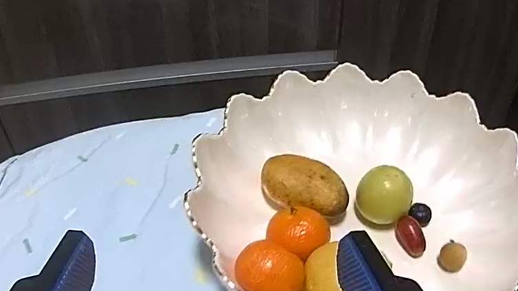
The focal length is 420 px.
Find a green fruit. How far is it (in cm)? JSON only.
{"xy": [384, 193], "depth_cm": 30.4}
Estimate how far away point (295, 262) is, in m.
0.252
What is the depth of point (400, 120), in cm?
38.0
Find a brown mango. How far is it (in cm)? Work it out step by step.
Pixel: (303, 183)
Edge pixels: (260, 177), (348, 195)
Apparent span = sqrt((348 - 260)^2 + (195 - 177)^2) = 90 px
True span ≈ 7.2 cm
Distance from the camera = focal length * true span / apparent span = 420 * 7.2 / 90 = 33.6 cm
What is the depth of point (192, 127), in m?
0.445
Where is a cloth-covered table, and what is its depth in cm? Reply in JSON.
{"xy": [84, 211], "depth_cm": 35.9}
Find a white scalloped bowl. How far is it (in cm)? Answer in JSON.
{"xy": [482, 156], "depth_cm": 32.0}
